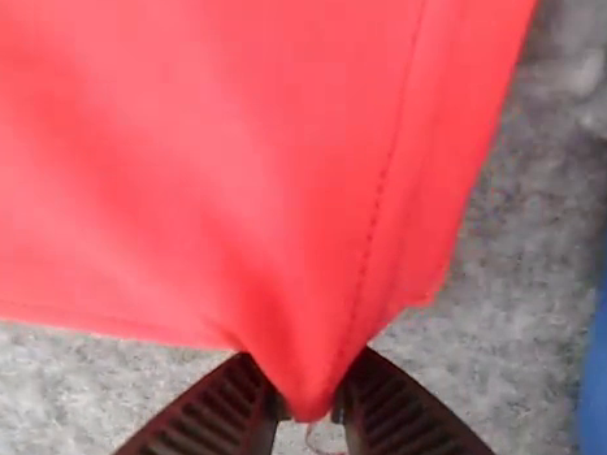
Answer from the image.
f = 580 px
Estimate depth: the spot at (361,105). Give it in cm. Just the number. 10.7
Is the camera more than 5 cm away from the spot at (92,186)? Yes.
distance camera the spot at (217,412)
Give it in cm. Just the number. 10.1
